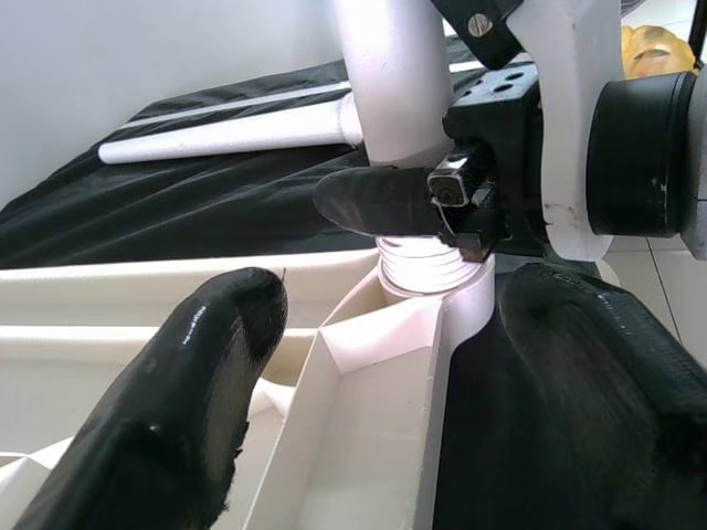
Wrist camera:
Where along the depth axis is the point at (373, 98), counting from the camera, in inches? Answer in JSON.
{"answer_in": 6.5}

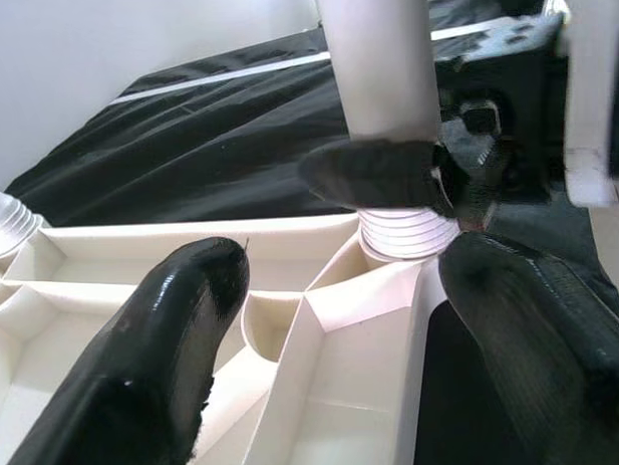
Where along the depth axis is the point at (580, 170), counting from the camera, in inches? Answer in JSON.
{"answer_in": 4.4}

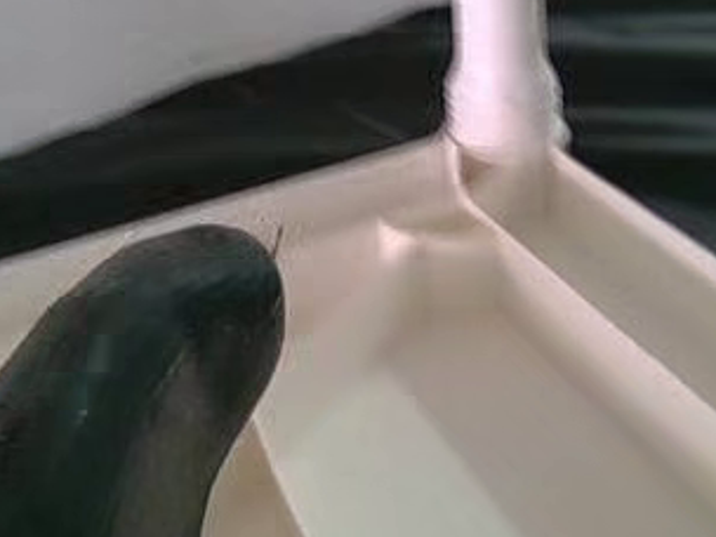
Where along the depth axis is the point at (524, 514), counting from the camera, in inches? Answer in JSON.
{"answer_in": 11.1}

